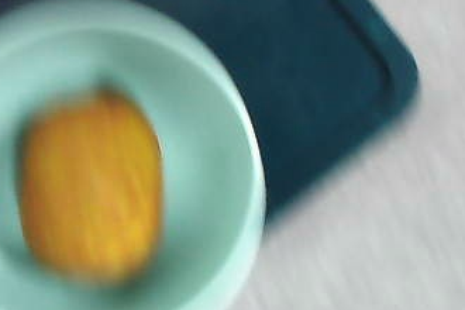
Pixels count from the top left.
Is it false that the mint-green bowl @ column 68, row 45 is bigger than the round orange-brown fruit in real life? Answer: no
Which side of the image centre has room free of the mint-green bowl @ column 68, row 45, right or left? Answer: right
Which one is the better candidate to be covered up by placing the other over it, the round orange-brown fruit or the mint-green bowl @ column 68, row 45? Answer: the round orange-brown fruit
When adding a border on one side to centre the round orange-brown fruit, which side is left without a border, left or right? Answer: right
